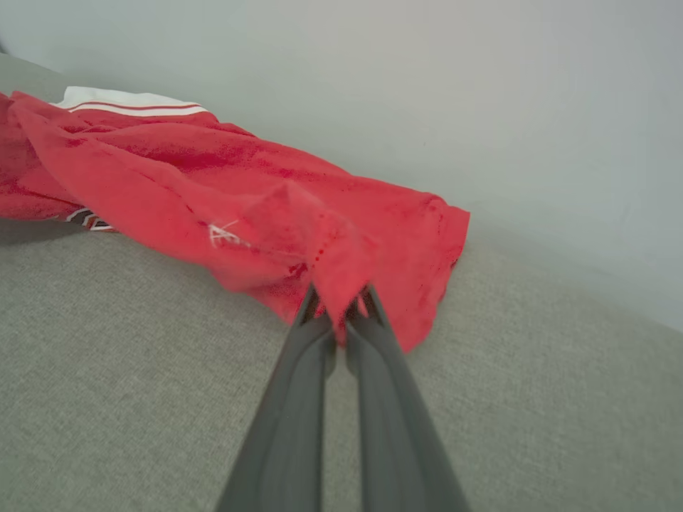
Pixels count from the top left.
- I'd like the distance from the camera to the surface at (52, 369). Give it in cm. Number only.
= 18.1
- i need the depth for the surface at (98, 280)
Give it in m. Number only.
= 0.218
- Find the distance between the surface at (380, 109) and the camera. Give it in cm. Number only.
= 41.7
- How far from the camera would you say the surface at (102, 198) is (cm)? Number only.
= 17.5
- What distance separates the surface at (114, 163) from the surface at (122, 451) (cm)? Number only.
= 14.6
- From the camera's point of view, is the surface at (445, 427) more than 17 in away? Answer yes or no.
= no
